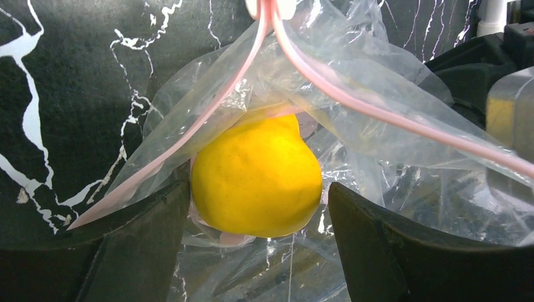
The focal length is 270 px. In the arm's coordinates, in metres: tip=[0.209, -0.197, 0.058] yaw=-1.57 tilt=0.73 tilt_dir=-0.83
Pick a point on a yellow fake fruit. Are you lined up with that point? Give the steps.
Yellow fake fruit: at (256, 179)
Spot straight below the gripper: (257, 185)
Error right in the image ≈ -0.007 m
Error up in the image ≈ 0.011 m
Image right, in the arm's axes = (cos(yaw), sin(yaw)) = (cos(-1.57), sin(-1.57)) = (0.001, -1.000)
Image up, in the arm's axes = (-sin(yaw), cos(yaw)) = (1.000, 0.001)
Move = error right × image right + error up × image up = -0.007 × (0.001, -1.000) + 0.011 × (1.000, 0.001) = (0.011, 0.007) m
Target = tip + move = (0.209, -0.197) + (0.011, 0.007) = (0.220, -0.190) m
Length of the move = √(0.011² + 0.007²) = 0.013 m
Lined up (within 0.02 m)? 0.013 < 0.02, so yes
